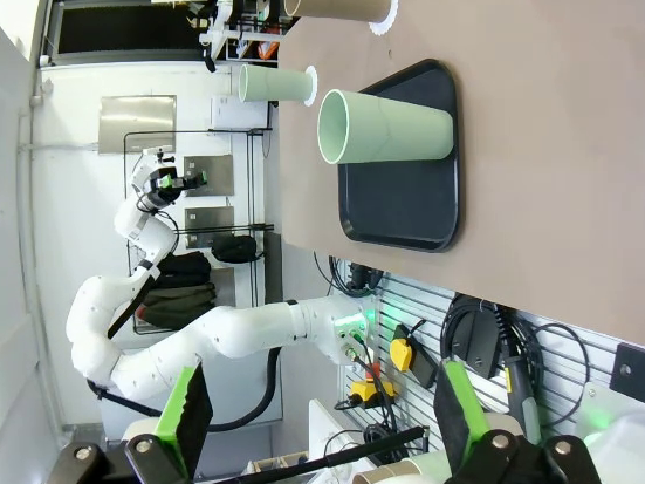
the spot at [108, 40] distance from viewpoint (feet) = 13
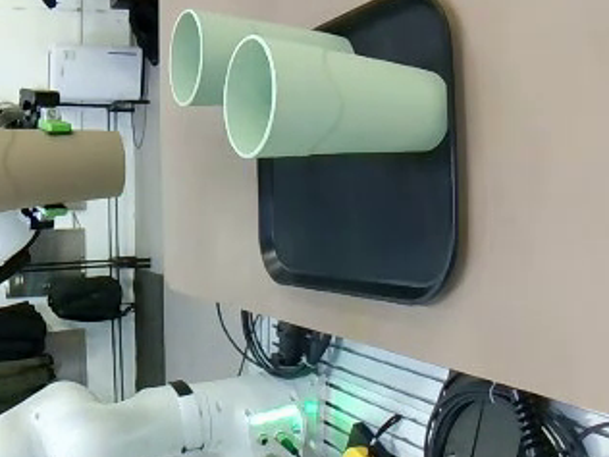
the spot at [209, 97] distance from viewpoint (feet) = 2
